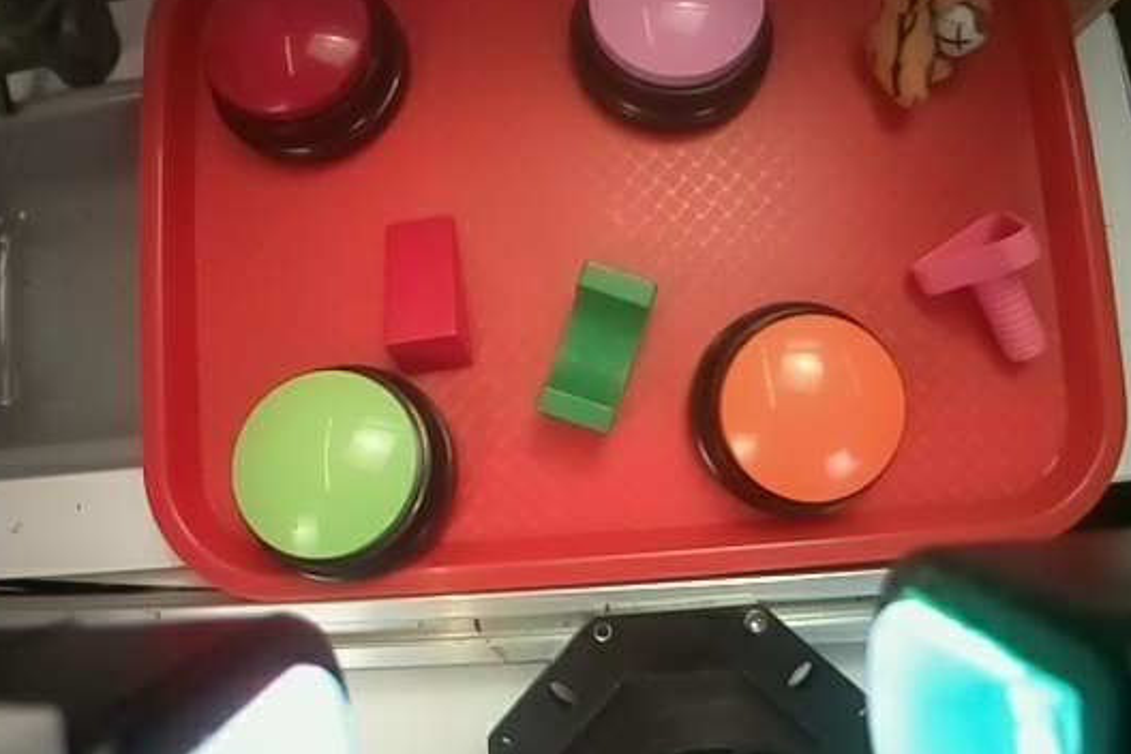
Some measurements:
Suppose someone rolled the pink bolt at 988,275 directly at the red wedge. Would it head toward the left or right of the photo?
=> left
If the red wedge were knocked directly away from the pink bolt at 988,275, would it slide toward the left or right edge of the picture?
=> left
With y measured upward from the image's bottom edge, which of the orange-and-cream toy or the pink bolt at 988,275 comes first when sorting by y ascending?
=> the pink bolt
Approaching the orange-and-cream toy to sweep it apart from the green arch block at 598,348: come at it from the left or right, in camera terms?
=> left
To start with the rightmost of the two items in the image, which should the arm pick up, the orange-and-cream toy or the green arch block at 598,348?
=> the orange-and-cream toy
